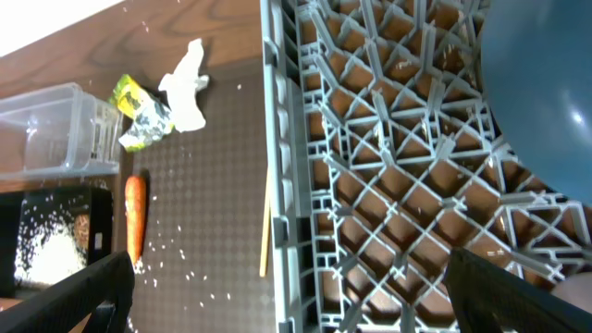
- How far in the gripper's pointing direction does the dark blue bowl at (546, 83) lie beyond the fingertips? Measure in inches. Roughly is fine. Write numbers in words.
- five inches
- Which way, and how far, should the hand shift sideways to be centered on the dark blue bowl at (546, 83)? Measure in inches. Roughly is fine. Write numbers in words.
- right six inches
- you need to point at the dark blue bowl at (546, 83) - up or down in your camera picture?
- up
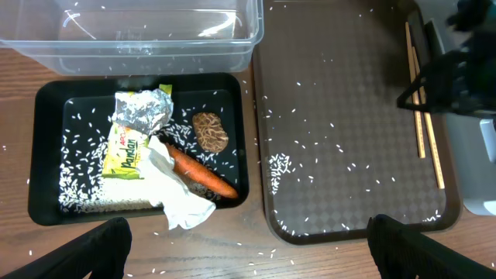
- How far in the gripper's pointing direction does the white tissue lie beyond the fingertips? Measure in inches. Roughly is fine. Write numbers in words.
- six inches
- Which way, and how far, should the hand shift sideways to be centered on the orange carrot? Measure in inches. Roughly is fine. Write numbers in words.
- left three inches
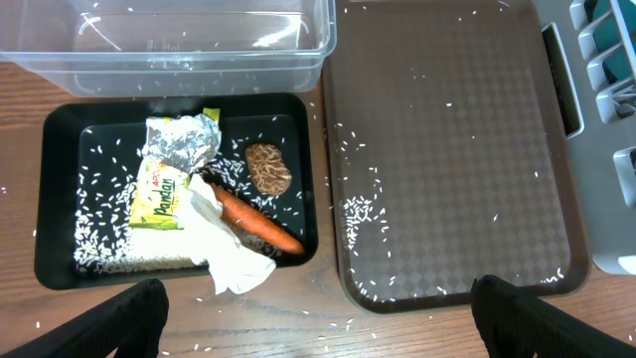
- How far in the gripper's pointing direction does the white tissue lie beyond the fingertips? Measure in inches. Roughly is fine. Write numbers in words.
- six inches
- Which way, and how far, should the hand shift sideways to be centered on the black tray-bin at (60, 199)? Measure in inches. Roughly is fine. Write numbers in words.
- left eleven inches
